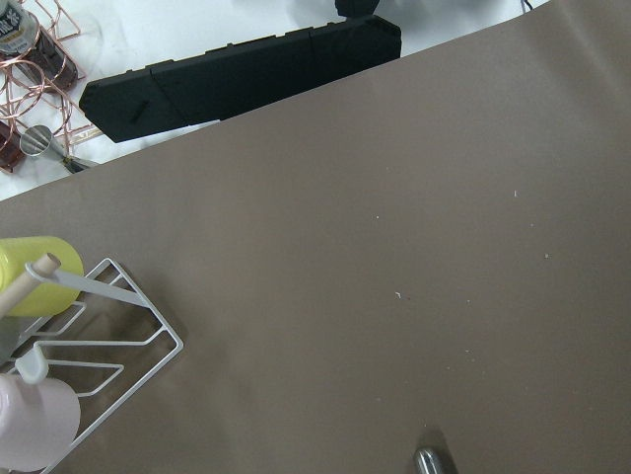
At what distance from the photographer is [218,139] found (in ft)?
1.776

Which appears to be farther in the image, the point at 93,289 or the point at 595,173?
the point at 595,173

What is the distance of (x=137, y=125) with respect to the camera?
603 millimetres

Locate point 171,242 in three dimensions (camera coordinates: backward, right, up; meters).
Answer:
(-0.514, -0.162, -0.003)

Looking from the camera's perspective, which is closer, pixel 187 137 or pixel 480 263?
pixel 480 263

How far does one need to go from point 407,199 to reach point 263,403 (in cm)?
25.9

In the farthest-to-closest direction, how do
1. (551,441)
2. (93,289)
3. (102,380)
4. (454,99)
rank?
(454,99), (102,380), (551,441), (93,289)

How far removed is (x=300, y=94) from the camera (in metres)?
0.546

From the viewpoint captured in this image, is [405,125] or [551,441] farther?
[405,125]

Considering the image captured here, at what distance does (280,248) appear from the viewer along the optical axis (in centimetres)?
49.8

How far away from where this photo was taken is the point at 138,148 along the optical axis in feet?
2.127

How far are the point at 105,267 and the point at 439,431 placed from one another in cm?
38.9

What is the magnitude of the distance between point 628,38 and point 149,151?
570 millimetres

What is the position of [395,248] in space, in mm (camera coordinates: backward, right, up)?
(-484, 84, -9)

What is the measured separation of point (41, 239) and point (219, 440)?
0.830 feet

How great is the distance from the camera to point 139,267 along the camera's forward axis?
1.672 ft

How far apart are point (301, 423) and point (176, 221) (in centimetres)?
25.5

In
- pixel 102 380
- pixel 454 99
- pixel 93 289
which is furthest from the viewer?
pixel 454 99

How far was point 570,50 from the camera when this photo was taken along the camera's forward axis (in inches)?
20.58

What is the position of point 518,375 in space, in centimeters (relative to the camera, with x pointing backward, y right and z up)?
(-43.8, 19.3, -13.0)

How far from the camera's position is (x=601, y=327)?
0.441m

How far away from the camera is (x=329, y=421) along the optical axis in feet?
1.461

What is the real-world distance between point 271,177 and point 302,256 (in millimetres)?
100
